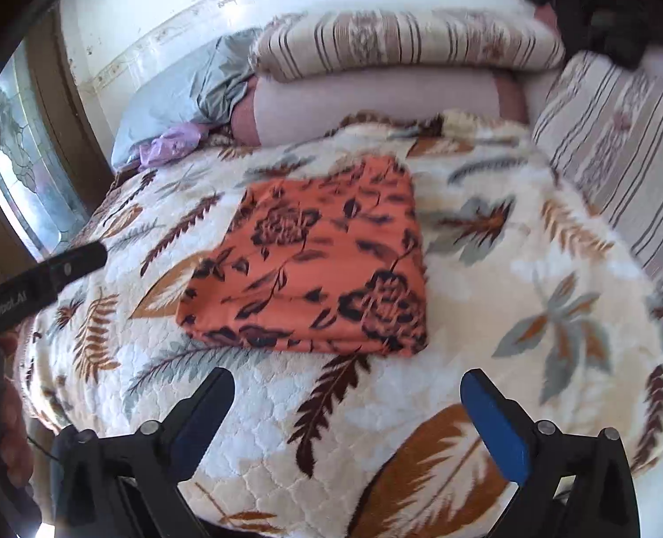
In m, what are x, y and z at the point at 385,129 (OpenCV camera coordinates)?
(0.117, -0.313, 0.541)

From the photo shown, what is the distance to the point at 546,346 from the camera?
186 millimetres

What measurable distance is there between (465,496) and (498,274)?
0.223 m

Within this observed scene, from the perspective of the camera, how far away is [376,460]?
161 mm

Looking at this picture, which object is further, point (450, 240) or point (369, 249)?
point (450, 240)

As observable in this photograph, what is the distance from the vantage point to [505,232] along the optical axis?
0.295 metres

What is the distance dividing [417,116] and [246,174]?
40.5cm

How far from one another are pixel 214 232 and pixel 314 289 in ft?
0.822

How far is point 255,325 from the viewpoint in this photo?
216 mm

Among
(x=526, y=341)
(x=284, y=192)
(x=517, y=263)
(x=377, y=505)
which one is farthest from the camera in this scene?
(x=284, y=192)

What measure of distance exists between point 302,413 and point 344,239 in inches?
6.47

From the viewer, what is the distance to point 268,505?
14.5 cm

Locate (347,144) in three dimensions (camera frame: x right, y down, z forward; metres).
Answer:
(0.032, -0.270, 0.542)

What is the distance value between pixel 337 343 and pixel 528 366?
16.9 cm

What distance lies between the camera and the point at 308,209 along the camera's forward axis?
313 millimetres

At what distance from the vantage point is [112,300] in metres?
0.327

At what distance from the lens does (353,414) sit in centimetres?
18.8

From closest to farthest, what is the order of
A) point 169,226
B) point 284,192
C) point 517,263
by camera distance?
1. point 517,263
2. point 284,192
3. point 169,226

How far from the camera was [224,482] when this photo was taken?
0.519 ft

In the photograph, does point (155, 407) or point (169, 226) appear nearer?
point (155, 407)

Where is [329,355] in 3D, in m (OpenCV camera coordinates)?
(-0.002, 0.075, 0.228)

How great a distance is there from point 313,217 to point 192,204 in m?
0.309
